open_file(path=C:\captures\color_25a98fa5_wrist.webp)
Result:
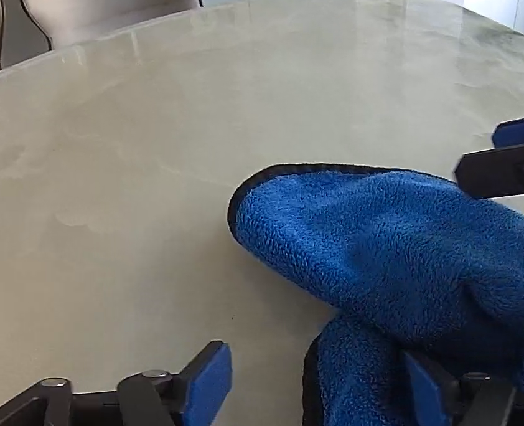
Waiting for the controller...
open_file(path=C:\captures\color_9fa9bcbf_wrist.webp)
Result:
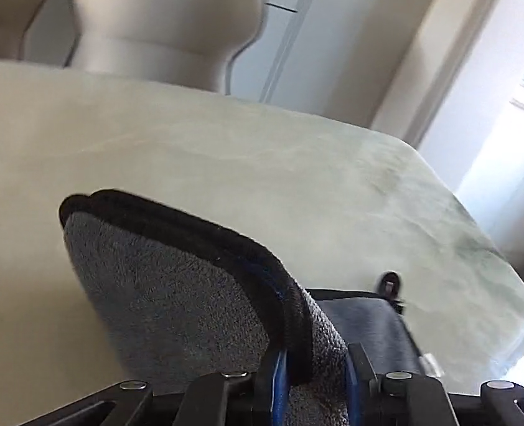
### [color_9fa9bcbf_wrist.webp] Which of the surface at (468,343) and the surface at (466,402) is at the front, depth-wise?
surface at (466,402)

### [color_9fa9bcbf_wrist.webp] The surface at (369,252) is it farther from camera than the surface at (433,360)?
yes

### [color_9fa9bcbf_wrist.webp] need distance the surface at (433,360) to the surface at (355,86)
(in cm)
129.6

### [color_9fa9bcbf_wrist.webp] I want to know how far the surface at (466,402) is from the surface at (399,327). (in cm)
20.6

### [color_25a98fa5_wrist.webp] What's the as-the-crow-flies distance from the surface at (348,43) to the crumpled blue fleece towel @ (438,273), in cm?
34.5

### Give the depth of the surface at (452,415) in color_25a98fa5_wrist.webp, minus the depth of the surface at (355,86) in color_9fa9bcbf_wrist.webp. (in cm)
-137.7

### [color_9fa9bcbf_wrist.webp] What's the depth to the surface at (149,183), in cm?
35.8

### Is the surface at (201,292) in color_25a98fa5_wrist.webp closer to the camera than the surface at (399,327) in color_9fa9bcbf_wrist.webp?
yes

